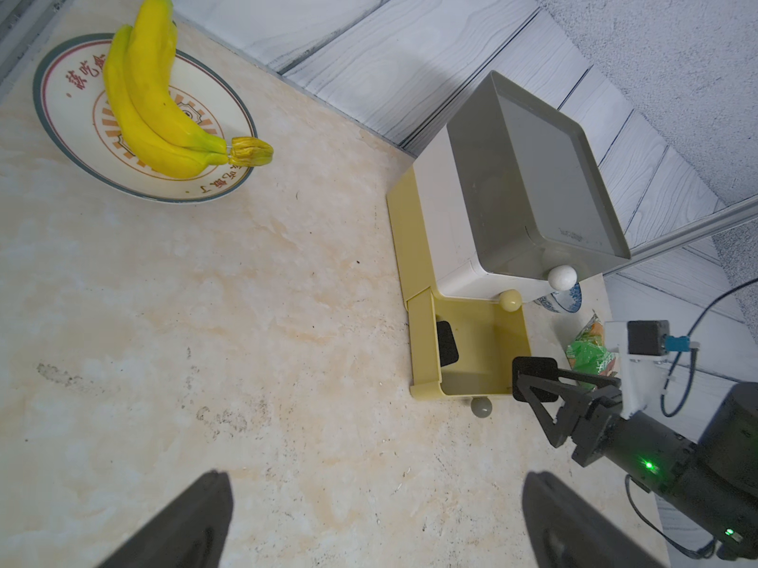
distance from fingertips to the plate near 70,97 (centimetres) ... 43.7
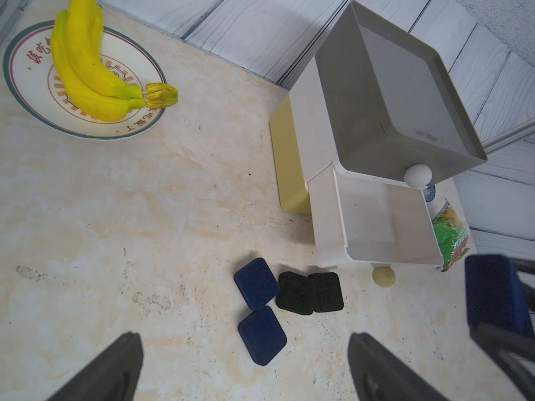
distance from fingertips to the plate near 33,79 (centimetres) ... 40.4
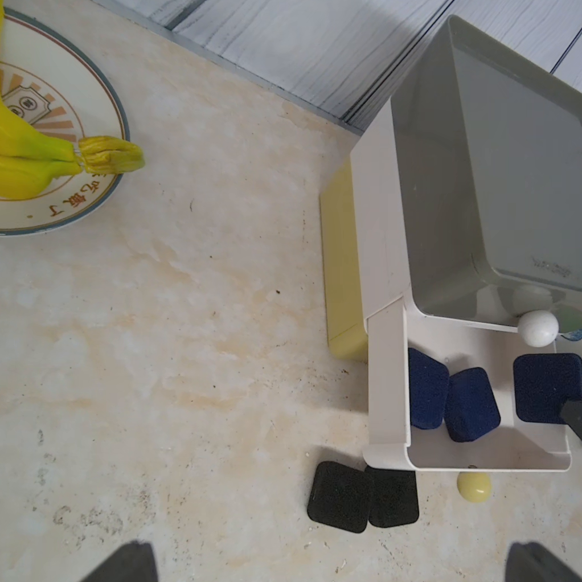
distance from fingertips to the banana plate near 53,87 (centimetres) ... 42.5
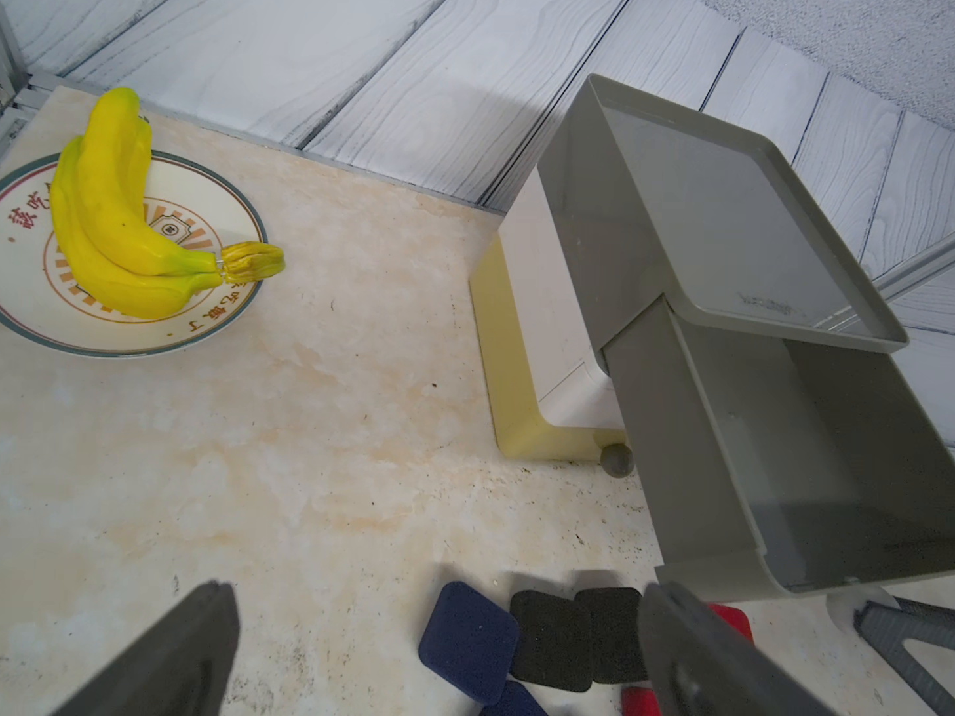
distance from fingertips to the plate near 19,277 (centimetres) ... 37.3
